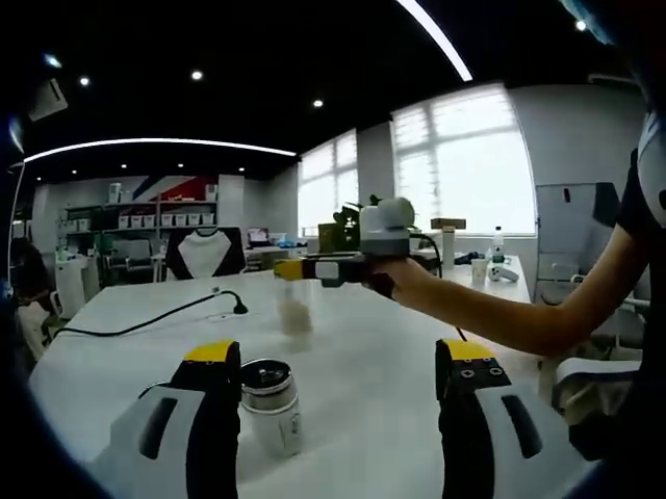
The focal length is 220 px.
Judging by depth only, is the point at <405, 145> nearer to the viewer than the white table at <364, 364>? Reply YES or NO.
NO
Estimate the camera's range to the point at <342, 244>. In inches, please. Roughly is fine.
41 in
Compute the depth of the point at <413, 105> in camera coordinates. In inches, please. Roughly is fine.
93 in
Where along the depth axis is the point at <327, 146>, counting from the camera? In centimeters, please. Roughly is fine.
368 cm
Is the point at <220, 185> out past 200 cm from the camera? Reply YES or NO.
YES
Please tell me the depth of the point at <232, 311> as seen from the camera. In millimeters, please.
497 mm
